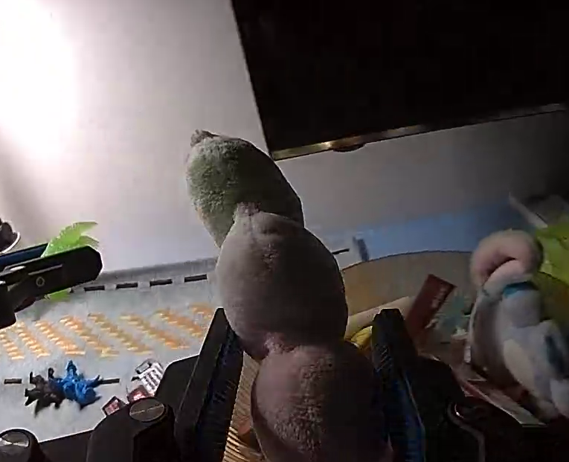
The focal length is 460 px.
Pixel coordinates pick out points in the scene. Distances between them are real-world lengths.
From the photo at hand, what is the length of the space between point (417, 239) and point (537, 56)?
239 millimetres

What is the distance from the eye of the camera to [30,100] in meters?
0.430

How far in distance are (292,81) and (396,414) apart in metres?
0.276

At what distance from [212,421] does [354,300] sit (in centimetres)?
26.5

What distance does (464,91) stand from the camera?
32.1cm

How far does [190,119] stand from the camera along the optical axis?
0.451 metres

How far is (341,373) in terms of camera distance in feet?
0.322

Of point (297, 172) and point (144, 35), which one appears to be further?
point (297, 172)

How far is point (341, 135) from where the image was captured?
346 millimetres

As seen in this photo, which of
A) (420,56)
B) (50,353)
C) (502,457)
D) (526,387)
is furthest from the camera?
(50,353)

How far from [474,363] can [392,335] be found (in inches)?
7.72

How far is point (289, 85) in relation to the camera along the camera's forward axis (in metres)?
0.323

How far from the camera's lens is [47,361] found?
0.426 meters

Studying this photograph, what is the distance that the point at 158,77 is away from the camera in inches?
16.75

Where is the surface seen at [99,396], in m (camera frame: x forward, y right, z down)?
(0.400, -0.180, 0.162)

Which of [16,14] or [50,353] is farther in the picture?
[50,353]

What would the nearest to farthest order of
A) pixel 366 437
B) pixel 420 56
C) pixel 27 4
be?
pixel 366 437 < pixel 420 56 < pixel 27 4

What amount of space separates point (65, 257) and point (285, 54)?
7.96 inches

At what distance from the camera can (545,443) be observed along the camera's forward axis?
7.1cm

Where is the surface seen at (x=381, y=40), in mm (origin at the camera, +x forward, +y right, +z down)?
(301, 68, -135)

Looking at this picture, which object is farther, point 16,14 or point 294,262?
point 16,14

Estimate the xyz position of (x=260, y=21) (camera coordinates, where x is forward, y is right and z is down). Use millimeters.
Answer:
(297, -18, -146)

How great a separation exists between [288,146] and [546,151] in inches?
12.55
